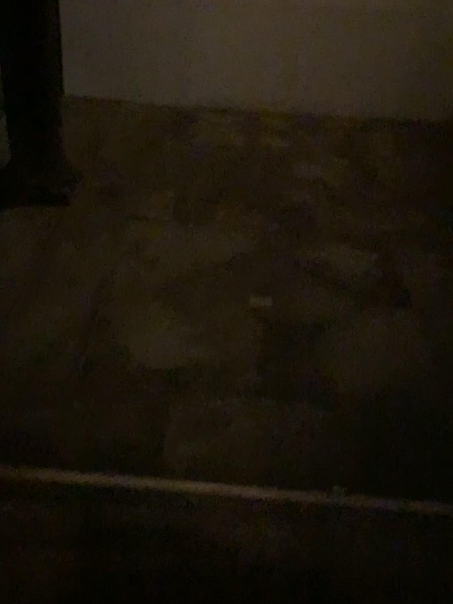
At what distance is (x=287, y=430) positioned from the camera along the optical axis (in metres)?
3.13

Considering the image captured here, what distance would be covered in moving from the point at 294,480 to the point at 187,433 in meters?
0.58

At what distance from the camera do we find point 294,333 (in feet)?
12.6

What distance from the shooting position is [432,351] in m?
3.76

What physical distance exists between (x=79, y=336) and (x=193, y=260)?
111 centimetres

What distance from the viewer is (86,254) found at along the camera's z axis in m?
4.44

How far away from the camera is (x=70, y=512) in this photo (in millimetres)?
2217

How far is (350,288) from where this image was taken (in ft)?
14.1

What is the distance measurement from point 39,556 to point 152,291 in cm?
232

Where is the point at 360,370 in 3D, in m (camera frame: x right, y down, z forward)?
(0.71, 0.37, 3.58)

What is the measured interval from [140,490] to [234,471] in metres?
0.50

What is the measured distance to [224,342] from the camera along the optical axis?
12.2ft

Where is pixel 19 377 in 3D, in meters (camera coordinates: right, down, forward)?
(-1.04, 0.38, 3.32)

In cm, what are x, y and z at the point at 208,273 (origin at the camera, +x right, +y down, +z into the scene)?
(-11, -19, 434)

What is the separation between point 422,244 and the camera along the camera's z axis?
4.89 meters

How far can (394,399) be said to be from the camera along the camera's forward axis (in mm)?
3406
